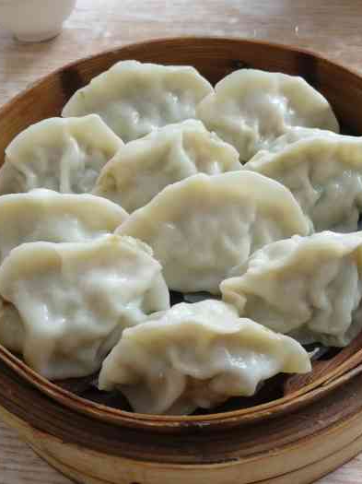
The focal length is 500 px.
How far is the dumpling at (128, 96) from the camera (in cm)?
28.0
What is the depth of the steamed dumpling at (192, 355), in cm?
19.0
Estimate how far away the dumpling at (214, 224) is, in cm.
22.4
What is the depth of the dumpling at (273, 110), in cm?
26.8
